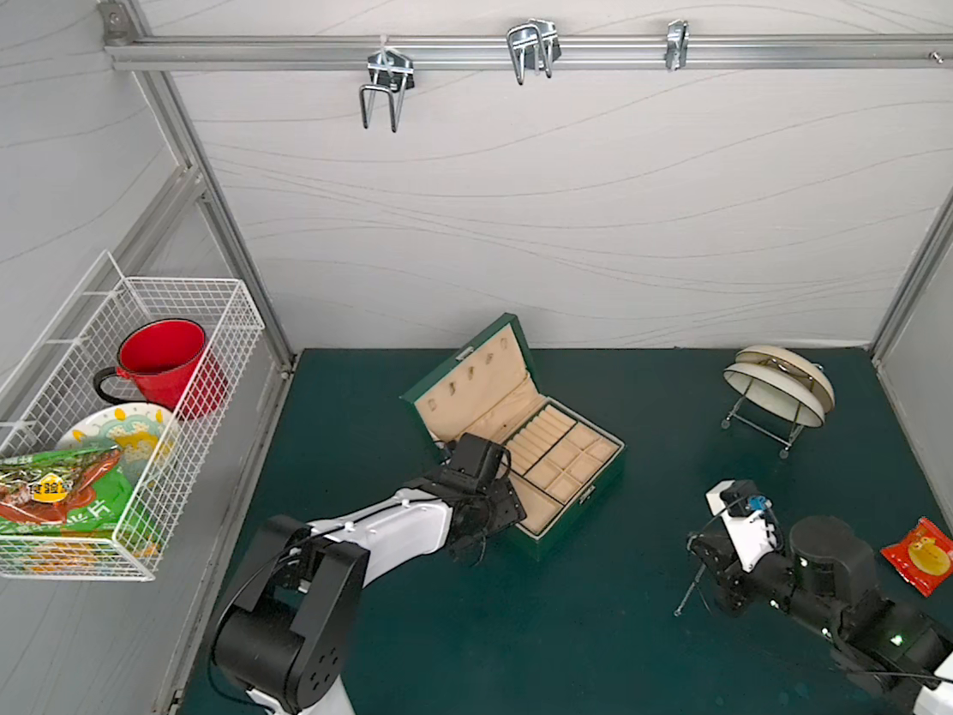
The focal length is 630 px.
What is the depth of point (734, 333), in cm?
124.1
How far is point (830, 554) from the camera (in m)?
0.57
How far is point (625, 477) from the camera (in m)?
1.08
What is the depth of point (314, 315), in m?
1.19
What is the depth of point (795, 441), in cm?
107.5
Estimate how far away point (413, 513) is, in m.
0.64
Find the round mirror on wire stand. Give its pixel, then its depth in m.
(783, 393), 0.944 m
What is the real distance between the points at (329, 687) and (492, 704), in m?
0.39
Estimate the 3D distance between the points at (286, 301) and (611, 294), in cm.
60.1
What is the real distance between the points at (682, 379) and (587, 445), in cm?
20.3
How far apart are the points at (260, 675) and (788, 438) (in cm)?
87.4
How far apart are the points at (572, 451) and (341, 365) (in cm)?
51.7
